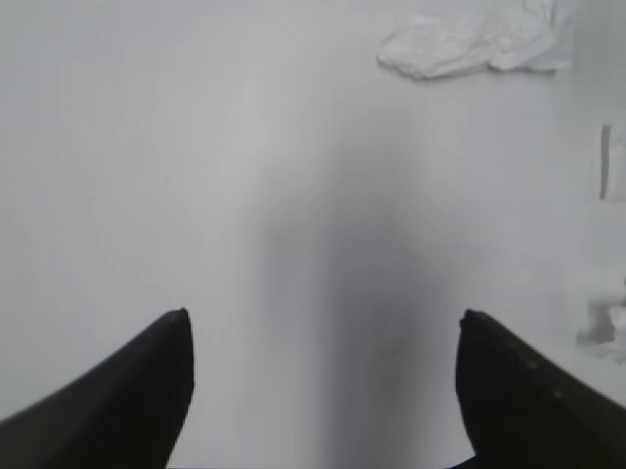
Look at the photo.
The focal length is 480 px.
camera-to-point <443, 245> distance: 11 inches
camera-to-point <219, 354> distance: 12 inches
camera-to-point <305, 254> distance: 11 inches
